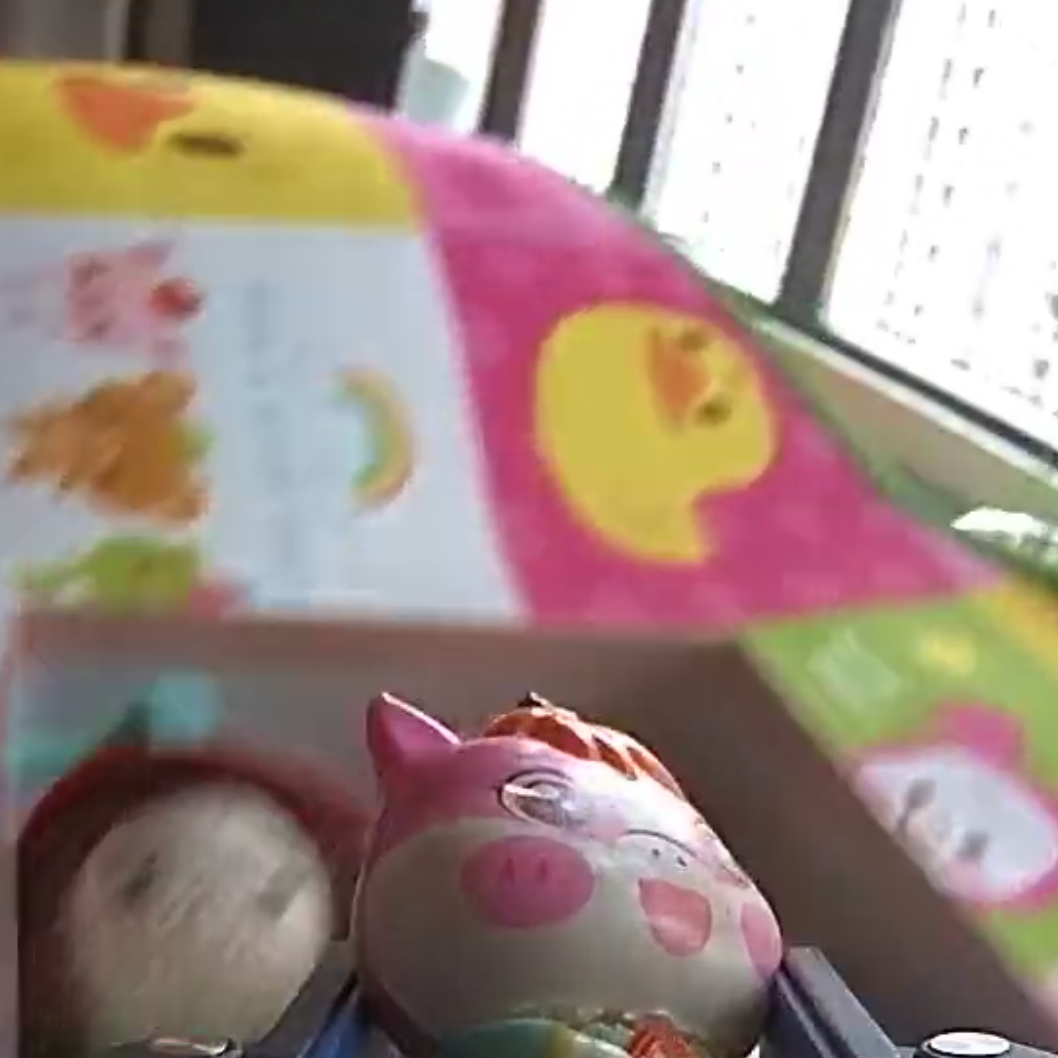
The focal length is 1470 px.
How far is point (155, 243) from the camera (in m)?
0.521
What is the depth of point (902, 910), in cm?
31.3
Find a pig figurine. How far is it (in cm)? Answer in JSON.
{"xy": [559, 939], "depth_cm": 12.3}
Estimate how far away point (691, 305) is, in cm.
64.3
